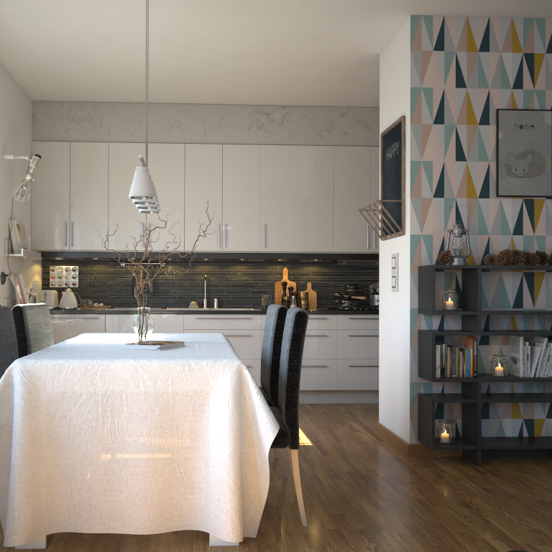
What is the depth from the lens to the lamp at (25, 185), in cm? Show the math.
Edge pixels: (23, 156), (23, 203)
True span parallel to the image plane ≈ 36.9 cm
Span in the image = 203 - 156 = 47 px
Focal length ≈ 640 px
Distance = focal length * true span / span in the image = 640 * 36.9 / 47 = 502.5 cm
